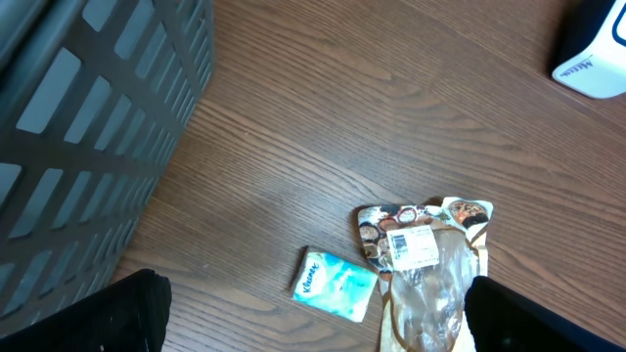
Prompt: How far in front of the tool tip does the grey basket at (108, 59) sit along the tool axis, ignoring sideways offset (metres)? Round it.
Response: Looks like 0.06 metres.

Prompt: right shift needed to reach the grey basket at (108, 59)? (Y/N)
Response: N.

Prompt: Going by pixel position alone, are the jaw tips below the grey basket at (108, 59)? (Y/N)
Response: Y.

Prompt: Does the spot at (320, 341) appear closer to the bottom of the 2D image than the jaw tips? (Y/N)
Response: Y.

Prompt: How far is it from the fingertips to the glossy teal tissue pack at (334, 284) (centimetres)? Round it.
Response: 23 centimetres from the fingertips.

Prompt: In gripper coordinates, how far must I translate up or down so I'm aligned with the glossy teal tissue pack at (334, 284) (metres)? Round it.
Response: Move the gripper 0.16 metres down.

